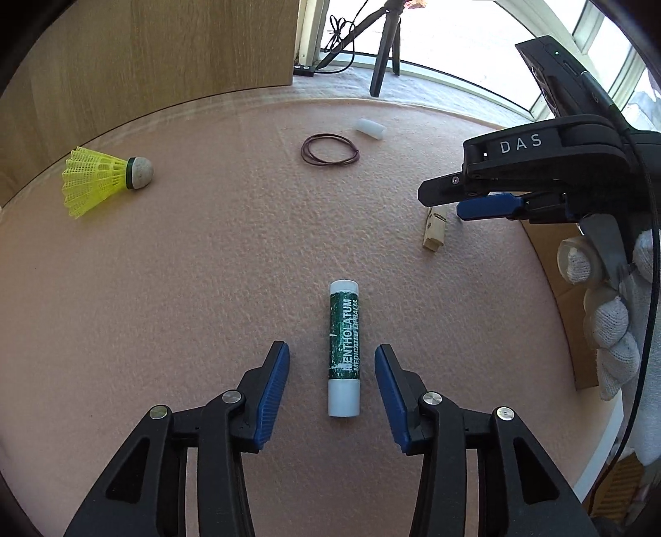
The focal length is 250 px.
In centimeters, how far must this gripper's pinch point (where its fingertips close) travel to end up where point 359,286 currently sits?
4.3

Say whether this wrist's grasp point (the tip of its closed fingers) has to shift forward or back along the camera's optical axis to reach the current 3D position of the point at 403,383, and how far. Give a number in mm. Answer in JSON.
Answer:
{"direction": "back", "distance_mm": 44}

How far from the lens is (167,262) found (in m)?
0.14

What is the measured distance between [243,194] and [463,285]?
17.3cm

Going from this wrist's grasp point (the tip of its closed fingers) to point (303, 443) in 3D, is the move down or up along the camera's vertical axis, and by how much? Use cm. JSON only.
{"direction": "down", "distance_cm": 4.7}

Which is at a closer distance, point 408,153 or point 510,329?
point 510,329

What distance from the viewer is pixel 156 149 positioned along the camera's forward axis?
0.18 m

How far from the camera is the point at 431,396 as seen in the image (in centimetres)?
7.6

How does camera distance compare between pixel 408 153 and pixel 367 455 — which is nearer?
pixel 367 455

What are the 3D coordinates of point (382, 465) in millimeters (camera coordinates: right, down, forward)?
(27, 98, 109)

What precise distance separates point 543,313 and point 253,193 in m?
0.27

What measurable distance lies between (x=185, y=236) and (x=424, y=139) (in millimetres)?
267

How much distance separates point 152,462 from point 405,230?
0.19 metres

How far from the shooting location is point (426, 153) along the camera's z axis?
0.24m

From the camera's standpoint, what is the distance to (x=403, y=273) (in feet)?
0.53

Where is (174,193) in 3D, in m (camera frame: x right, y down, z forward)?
(-0.122, -0.069, 0.162)

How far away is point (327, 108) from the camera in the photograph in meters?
0.25

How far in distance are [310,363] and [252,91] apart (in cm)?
33.1

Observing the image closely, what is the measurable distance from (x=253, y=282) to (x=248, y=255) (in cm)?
1.9

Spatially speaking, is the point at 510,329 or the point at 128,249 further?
the point at 510,329

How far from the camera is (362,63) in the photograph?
0.36m

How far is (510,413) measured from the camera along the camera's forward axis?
61mm

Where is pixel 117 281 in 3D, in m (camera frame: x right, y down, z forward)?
(-0.142, 0.000, 0.125)

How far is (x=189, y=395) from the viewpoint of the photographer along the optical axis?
10.9cm

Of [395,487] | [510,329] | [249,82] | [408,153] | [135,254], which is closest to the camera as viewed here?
[395,487]

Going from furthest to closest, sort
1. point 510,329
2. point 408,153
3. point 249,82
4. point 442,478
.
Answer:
1. point 249,82
2. point 408,153
3. point 510,329
4. point 442,478

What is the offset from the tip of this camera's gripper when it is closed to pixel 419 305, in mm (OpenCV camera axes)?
(56, -20, 24)
